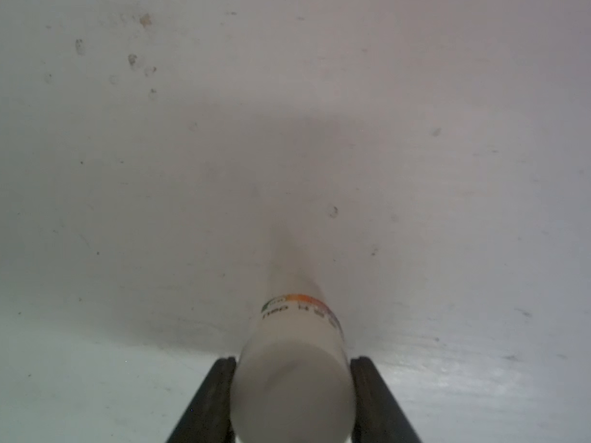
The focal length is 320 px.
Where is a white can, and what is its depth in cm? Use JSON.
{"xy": [294, 398], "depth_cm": 7.7}
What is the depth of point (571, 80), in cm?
11.1
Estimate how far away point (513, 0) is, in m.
0.111
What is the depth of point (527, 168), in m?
0.113
